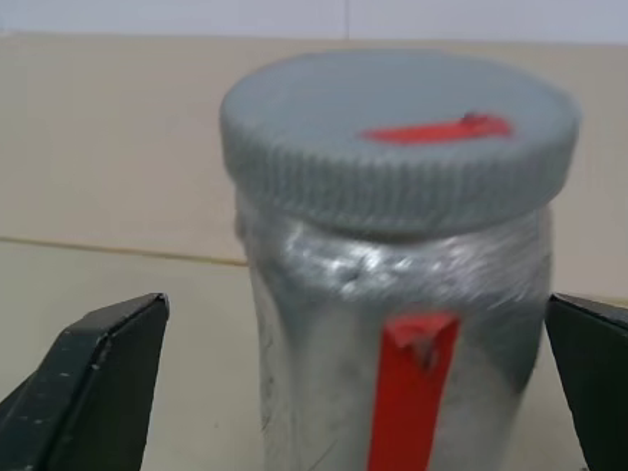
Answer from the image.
Can you tell how far the spot at 477,356 is from the camera?
=> 79 millimetres
What's the distance between the spot at 319,173 and the spot at 283,229?
=> 10 millimetres
Depth estimate for the spot at 433,216, please.
=> 68 millimetres
What's the camera depth reading for the spot at 519,322?
=> 84 millimetres
120 millimetres — is the spot at 447,286 closer than that to the camera? Yes or no?
=> yes
